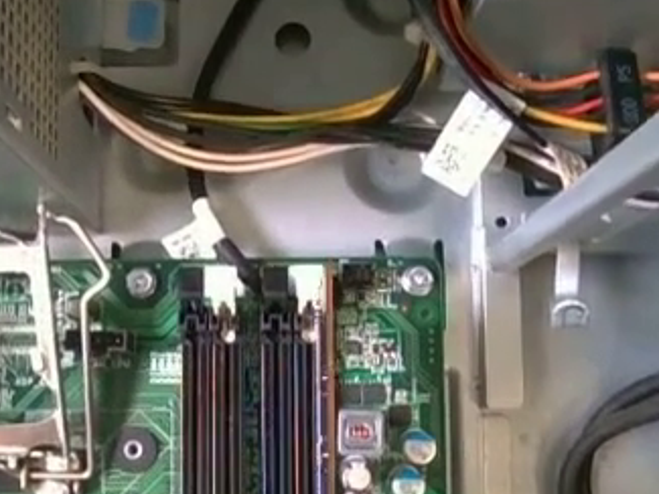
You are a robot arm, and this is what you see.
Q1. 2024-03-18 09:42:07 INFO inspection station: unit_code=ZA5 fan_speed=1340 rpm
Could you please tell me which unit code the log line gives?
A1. The unit code in the log line is ZA5.

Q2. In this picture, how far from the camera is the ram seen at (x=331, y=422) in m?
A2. 0.198 m

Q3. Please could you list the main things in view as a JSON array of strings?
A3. ["green circuit board", "memory slots", "coloured wires", "black cables", "white labels", "screws", "capacitors", "grey metal bar", "bent metal wire lever"]

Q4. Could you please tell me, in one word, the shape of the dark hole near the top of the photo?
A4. Round

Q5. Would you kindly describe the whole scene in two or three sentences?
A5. The photo looks into an open computer case with a green circuit board along the bottom left. Bundles of black, yellow, orange and pale wires run across the grey metal above it, and white labels are attached to some of the cables. A grey metal bar slants across the right side.

